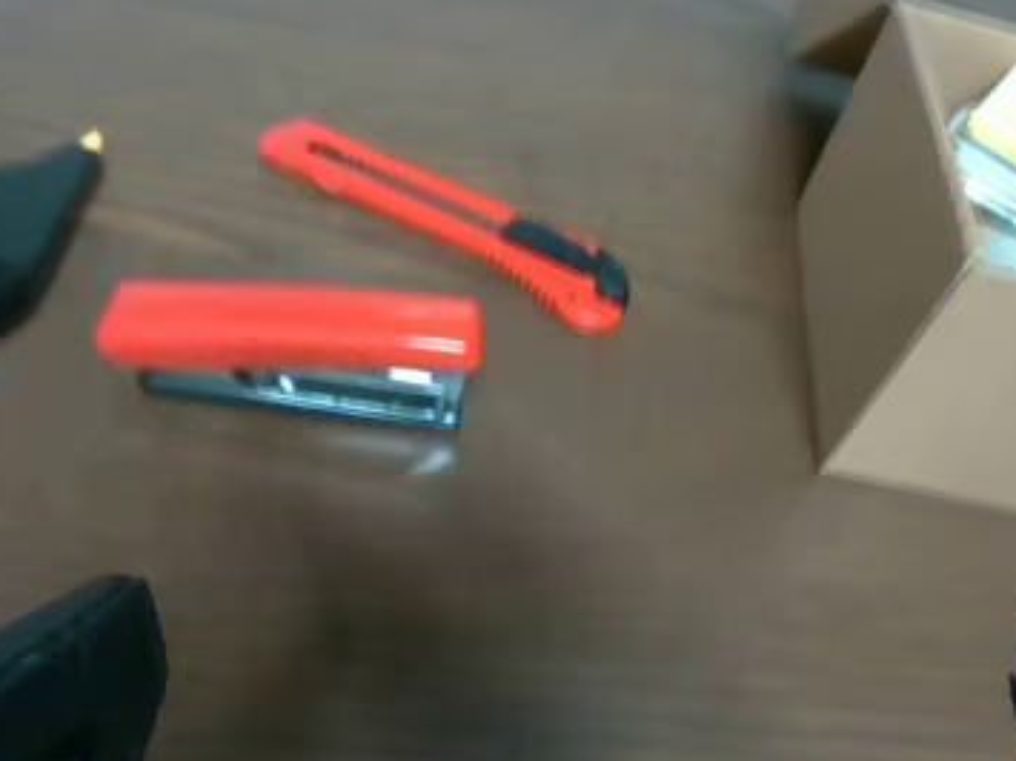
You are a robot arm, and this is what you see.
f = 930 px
> Is pulling the stapler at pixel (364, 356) to the left in the photo a way to move it away from the red box cutter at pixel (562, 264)?
yes
> If one person said the red box cutter is left of the stapler and another said the stapler is left of the red box cutter, which claim would be right, the second claim or the first claim?
the second claim
